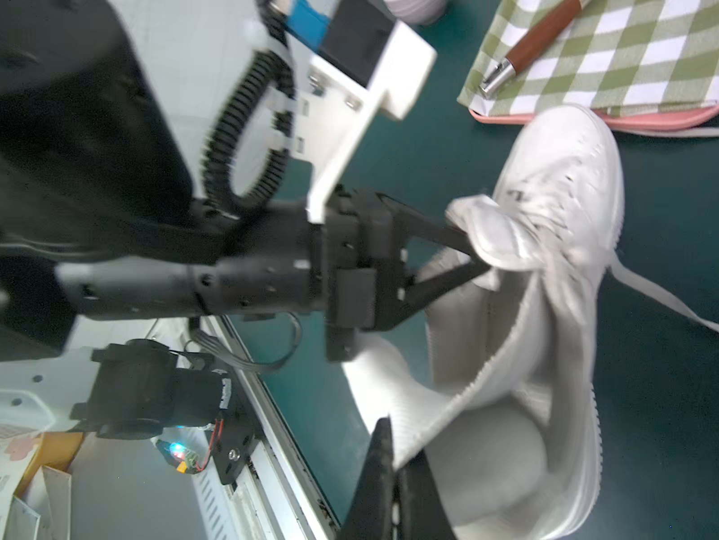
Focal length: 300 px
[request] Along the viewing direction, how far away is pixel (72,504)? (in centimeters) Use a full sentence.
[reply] Pixel (72,504) sits 56.9 centimeters from the camera.
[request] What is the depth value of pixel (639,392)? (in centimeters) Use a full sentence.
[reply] The distance from the camera to pixel (639,392) is 18.1 centimeters.
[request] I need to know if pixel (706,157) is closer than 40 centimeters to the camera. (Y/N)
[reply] Y
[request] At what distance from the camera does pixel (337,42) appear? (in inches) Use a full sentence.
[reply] The distance from the camera to pixel (337,42) is 5.0 inches.
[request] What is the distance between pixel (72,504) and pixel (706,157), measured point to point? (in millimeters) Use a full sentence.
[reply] The real-world distance between pixel (72,504) and pixel (706,157) is approximately 945 millimeters.
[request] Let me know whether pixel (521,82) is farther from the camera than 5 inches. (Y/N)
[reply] Y
